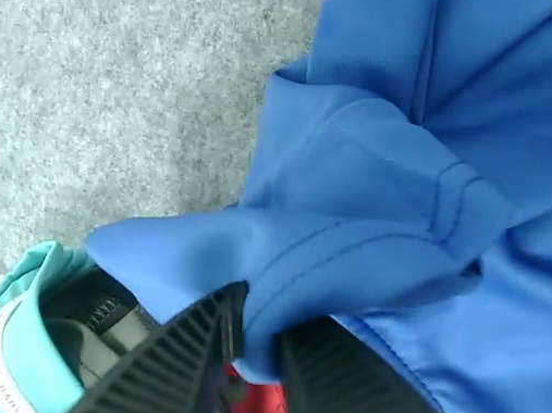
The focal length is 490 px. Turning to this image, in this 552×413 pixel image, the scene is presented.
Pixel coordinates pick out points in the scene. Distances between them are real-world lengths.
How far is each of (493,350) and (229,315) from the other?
10.7 cm

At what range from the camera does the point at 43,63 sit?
10.01 inches

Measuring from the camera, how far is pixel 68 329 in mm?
194

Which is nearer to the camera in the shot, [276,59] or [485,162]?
[485,162]

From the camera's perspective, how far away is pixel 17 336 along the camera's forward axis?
0.182m

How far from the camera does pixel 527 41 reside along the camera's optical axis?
159 mm

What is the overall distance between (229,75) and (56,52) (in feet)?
0.322

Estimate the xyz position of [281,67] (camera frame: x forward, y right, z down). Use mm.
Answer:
(206, 2, -58)

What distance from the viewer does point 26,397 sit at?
0.181 metres

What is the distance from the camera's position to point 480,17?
0.160 m

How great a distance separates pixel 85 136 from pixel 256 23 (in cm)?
10.7

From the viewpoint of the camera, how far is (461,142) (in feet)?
0.556

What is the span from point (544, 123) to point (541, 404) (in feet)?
0.315

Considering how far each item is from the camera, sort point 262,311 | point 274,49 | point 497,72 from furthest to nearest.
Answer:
point 274,49
point 497,72
point 262,311

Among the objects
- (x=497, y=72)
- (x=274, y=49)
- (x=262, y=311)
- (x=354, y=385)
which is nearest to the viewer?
(x=354, y=385)

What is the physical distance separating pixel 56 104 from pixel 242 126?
0.106 metres

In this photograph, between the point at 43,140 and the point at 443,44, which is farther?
the point at 43,140

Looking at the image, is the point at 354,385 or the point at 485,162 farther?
the point at 485,162

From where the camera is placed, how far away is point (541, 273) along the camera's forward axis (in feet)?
0.533

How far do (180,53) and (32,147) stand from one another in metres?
0.104

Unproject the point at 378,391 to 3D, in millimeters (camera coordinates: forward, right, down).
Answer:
(89, 19, 34)

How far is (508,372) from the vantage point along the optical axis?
0.170 metres

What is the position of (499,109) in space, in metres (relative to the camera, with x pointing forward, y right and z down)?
(0.166, 0.075, -0.033)
